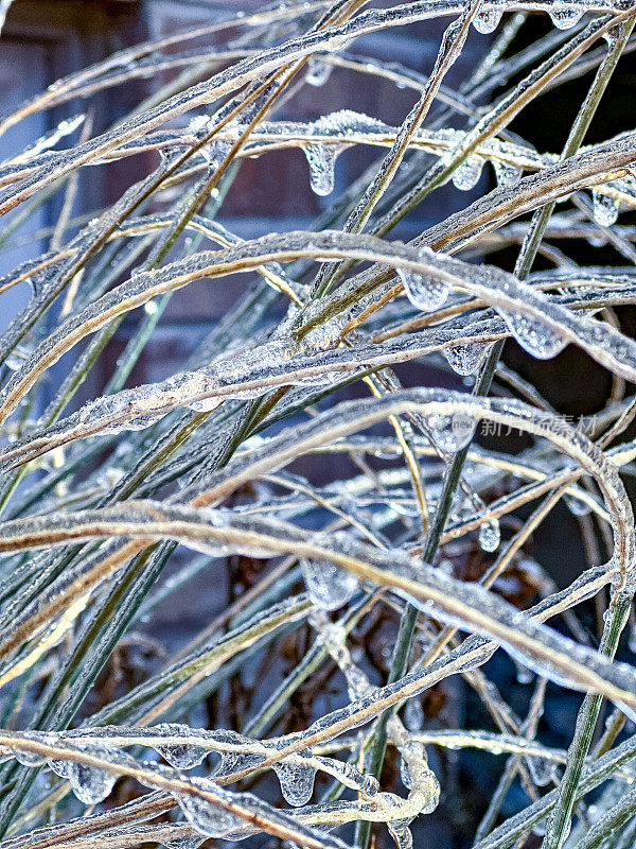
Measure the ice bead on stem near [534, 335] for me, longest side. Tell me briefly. Approximately 1.0 cm.
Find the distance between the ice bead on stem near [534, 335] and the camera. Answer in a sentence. That's 18.5 cm.
